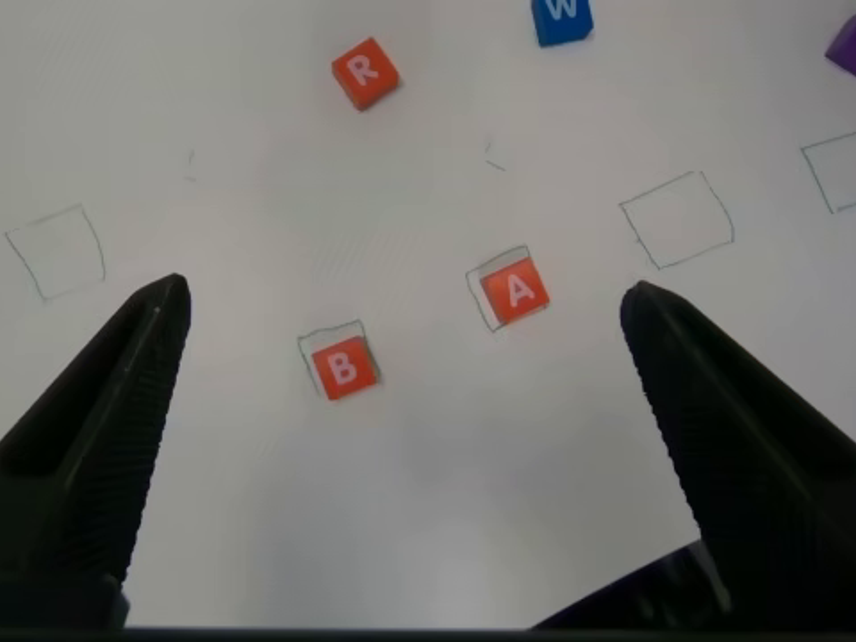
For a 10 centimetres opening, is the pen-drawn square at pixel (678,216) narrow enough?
Yes

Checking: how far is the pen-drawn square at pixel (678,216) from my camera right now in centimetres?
Approx. 35.8 centimetres

